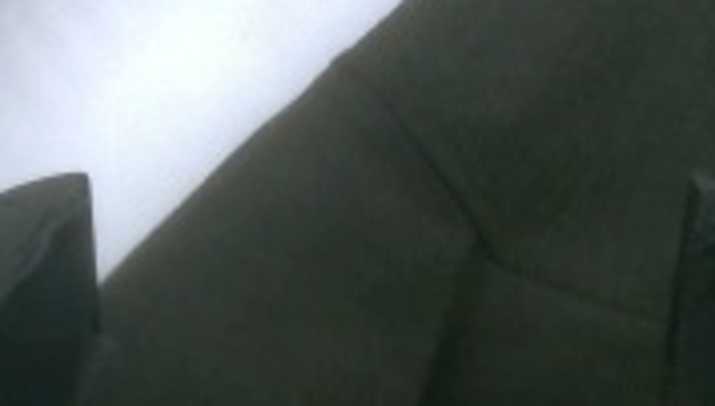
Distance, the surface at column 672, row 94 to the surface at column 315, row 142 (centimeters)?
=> About 9.1 cm.
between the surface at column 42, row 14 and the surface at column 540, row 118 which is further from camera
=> The surface at column 42, row 14 is more distant.
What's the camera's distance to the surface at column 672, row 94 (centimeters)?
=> Around 22.2 cm.
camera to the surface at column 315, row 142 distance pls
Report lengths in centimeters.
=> Somewhere near 22.9 cm.
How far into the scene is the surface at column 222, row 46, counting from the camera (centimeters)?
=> Maybe 25.1 cm.
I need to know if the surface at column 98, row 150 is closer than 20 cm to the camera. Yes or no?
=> no
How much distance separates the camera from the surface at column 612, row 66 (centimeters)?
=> I'd estimate 22.6 cm.
